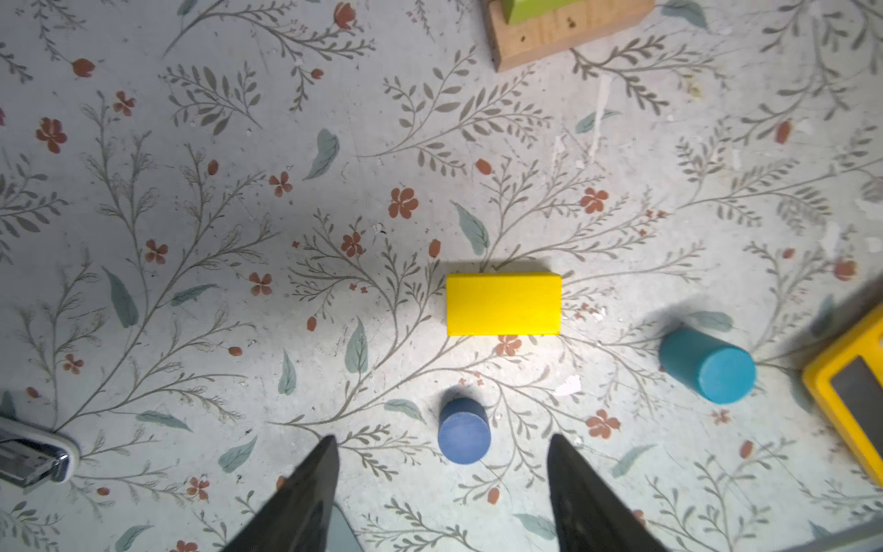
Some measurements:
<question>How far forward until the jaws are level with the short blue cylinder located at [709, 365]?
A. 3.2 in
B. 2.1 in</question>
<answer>B</answer>
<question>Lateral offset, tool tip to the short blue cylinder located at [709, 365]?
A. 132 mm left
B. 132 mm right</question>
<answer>B</answer>
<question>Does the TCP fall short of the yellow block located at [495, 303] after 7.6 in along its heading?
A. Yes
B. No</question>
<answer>B</answer>
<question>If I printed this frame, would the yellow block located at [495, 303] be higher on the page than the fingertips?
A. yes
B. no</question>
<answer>A</answer>
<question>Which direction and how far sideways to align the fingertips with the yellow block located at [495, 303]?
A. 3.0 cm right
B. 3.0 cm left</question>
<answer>A</answer>
